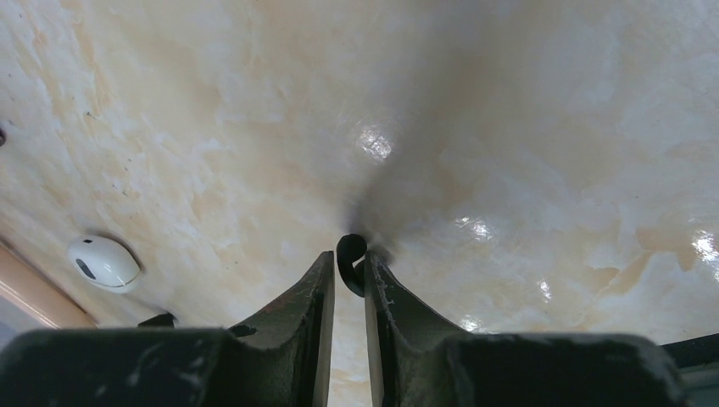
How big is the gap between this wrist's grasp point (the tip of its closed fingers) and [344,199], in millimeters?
23

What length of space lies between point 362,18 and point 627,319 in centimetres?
13.7

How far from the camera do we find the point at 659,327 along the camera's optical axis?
0.127 metres

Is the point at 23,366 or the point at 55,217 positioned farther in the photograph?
the point at 55,217

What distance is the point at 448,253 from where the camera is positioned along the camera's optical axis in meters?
0.146

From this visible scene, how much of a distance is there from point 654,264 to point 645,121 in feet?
0.163

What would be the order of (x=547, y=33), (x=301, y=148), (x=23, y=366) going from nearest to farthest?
(x=23, y=366) < (x=547, y=33) < (x=301, y=148)

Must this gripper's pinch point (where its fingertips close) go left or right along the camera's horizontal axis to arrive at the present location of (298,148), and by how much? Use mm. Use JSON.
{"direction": "left", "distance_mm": 20}

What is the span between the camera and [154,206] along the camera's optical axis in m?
0.215

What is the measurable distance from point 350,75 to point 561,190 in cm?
7.5

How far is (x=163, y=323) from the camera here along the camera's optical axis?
1.000 feet

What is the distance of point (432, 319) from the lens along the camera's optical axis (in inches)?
3.17

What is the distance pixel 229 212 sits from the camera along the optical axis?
188 mm

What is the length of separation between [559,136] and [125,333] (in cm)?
10.9

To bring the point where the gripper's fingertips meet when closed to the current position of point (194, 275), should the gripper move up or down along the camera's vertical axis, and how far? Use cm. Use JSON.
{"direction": "down", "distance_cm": 2.7}

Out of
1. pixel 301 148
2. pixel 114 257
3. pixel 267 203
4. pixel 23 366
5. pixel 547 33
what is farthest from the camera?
pixel 114 257

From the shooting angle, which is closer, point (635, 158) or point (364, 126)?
point (635, 158)

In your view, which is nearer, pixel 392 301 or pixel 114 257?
pixel 392 301

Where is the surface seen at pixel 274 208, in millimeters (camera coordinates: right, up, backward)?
(-40, -1, -172)

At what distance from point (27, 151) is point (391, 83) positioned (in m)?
0.260

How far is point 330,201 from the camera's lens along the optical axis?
15.4 centimetres

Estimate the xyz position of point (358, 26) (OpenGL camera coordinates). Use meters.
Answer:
(0.000, 0.053, -0.107)

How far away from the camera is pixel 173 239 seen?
23.0 cm

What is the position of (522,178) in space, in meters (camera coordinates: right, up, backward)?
(0.051, 0.009, -0.115)

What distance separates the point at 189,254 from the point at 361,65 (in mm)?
179

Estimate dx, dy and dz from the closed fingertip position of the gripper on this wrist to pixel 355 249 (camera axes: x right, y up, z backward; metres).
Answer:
(0.002, 0.002, -0.011)

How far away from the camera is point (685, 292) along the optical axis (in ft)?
0.380
